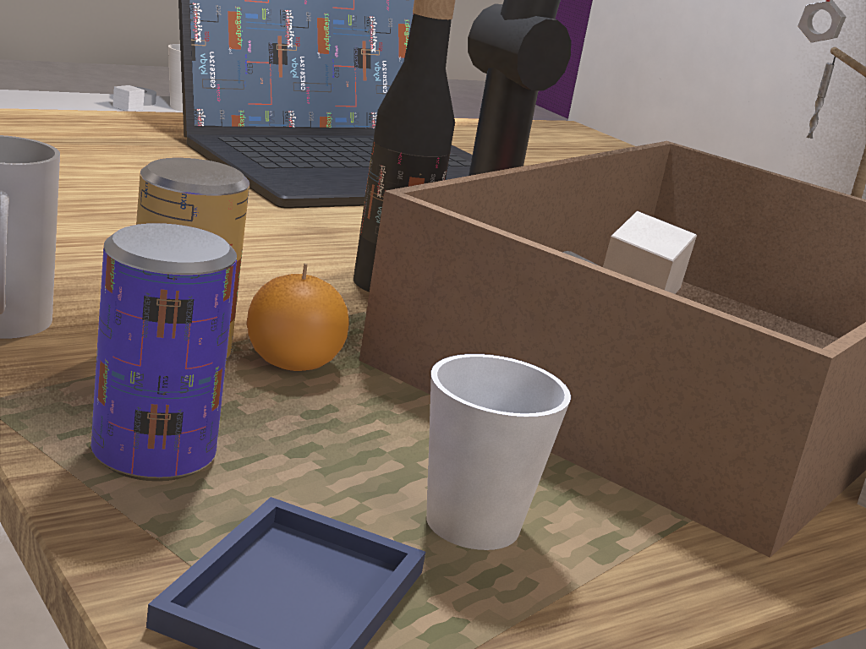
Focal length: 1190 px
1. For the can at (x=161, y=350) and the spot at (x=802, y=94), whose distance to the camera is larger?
The spot at (x=802, y=94).
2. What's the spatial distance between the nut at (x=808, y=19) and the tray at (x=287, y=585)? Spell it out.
Seventy-two centimetres.
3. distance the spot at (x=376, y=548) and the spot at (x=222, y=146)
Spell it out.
Seventy-four centimetres.
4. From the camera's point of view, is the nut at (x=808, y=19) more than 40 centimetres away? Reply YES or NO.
YES.
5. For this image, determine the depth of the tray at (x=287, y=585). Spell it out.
Fifty-five centimetres.
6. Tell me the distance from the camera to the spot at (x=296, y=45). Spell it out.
One hundred thirty-one centimetres.
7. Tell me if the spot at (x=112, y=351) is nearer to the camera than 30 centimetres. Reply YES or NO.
NO.
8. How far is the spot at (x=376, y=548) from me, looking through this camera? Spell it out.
Fifty-eight centimetres.
